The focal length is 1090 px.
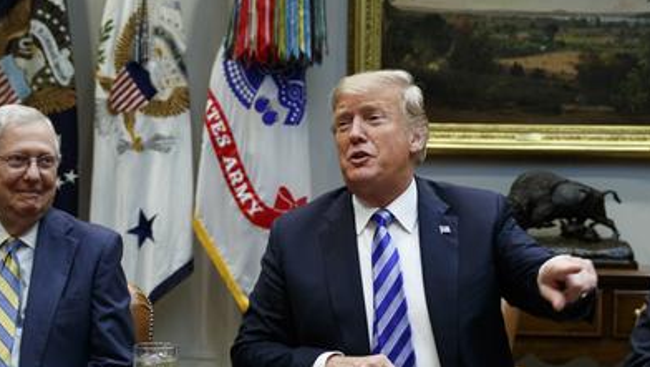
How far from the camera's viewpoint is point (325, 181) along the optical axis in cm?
483

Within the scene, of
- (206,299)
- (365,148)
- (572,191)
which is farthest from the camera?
(206,299)

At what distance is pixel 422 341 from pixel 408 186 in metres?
0.39

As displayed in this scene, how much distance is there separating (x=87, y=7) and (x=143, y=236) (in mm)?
1103

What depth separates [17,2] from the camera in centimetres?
468

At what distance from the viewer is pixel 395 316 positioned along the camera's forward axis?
2.45 metres

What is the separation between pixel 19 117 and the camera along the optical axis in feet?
9.34

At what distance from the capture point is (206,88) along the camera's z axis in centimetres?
489

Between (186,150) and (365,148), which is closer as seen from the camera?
(365,148)

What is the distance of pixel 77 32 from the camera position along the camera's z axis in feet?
16.2

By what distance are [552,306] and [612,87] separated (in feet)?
8.40

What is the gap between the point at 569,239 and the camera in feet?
14.1

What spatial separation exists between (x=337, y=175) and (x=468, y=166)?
1.91 ft

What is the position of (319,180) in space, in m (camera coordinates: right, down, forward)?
(-0.02, -0.01, 4.84)

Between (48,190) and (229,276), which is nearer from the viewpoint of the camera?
(48,190)

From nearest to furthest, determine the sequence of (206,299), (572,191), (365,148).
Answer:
(365,148), (572,191), (206,299)

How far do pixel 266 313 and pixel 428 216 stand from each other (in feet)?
1.45

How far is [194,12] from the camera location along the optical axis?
16.1ft

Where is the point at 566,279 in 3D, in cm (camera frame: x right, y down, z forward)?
(48, 19, 214)

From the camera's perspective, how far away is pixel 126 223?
4.61 metres

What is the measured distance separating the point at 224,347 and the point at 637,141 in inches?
79.4

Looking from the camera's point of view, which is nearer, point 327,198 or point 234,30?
point 327,198

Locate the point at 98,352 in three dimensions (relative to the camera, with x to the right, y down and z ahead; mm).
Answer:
(-539, 404, 2653)
